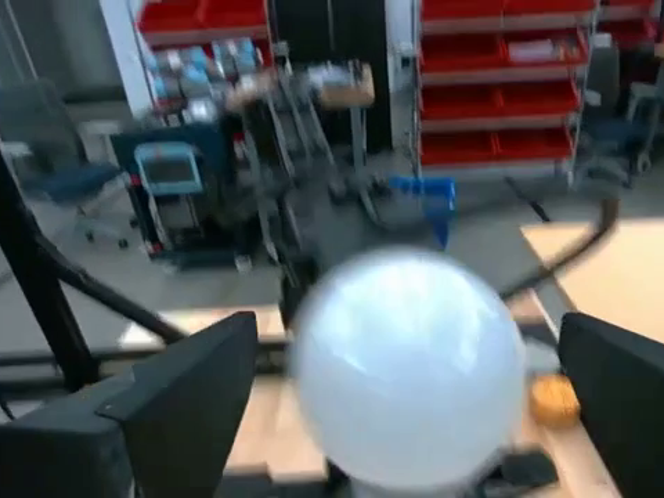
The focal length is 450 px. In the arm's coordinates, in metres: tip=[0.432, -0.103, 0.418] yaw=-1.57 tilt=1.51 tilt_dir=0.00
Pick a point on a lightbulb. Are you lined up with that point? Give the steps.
Lightbulb: at (407, 363)
Where the gripper would land if lowered vertically: below the picture
Error right in the picture ≈ -0.002 m
Error up in the picture ≈ -0.007 m (measured parallel to the ground, though from here the point appears above the landing spot)
Picture right, in the arm's axes = (cos(yaw), sin(yaw)) = (cos(-1.57), sin(-1.57)) = (0.001, -1.000)
Picture up, in the arm's axes = (-sin(yaw), cos(yaw)) = (1.000, 0.001)
Move = error right × picture right + error up × picture up = -0.002 × (0.001, -1.000) + (-0.007) × (1.000, 0.001) = (-0.007, 0.002) m
Target = tip + move = (0.432, -0.103) + (-0.007, 0.002) = (0.425, -0.101) m
Length of the move = √((-0.007)² + 0.002²) = 0.007 m
Lined up (within 0.02 m)? 0.007 < 0.02, so yes
